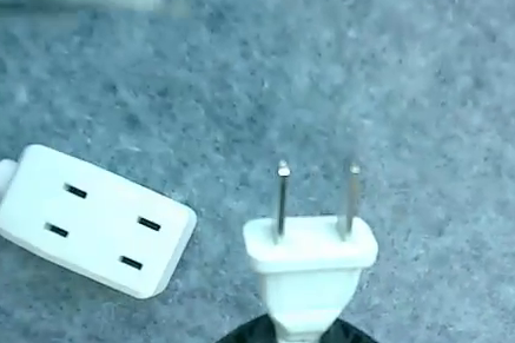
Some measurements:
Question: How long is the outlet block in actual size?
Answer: About 2.0 inches

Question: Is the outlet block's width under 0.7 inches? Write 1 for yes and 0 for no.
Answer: 0

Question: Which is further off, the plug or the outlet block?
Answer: The outlet block

